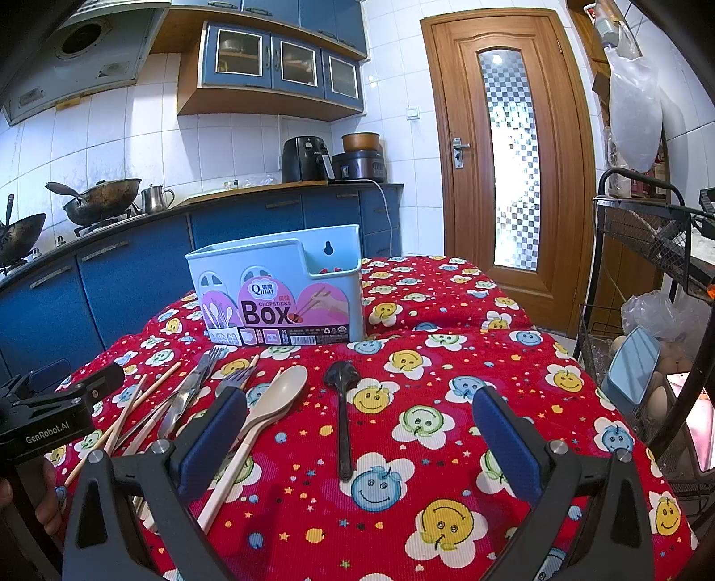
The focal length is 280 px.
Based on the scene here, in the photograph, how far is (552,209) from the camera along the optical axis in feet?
3.493

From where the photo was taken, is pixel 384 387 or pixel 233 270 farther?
pixel 233 270

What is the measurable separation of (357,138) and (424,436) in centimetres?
160.2

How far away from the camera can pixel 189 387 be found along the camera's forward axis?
206 mm

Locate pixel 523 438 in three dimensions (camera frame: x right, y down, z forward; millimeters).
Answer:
(51, 40, 67)

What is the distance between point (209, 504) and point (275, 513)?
0.038 m

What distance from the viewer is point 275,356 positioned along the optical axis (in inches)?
10.11

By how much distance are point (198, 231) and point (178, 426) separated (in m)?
0.733

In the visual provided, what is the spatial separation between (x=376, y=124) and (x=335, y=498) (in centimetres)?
184.7

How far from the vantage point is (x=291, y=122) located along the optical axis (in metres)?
1.375

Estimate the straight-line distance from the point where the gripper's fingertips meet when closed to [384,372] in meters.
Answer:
0.090

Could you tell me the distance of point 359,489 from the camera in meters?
0.122

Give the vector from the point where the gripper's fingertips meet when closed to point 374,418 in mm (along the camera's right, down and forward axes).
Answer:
(9, 35, 43)

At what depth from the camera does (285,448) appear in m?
0.152

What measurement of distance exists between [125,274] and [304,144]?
1.022 meters

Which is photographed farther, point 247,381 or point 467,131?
point 467,131

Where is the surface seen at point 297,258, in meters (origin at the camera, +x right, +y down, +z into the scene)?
(-0.055, -0.047, 0.242)

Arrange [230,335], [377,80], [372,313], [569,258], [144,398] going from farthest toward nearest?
[377,80]
[569,258]
[372,313]
[230,335]
[144,398]

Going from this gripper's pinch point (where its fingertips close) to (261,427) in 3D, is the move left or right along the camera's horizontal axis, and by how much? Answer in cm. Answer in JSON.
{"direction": "left", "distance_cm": 6.6}

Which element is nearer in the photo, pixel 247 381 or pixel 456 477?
pixel 456 477

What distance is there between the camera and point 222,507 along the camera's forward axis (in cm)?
10.8

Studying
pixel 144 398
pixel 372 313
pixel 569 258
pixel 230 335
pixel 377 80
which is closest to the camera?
pixel 144 398

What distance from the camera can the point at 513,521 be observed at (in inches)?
3.40

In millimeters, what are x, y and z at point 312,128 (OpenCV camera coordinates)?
(-307, -1210, 1509)

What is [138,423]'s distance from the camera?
0.162m

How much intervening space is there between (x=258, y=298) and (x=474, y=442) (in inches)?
8.82

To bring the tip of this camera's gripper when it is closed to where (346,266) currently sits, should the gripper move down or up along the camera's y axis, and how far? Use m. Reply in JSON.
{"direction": "up", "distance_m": 0.085}
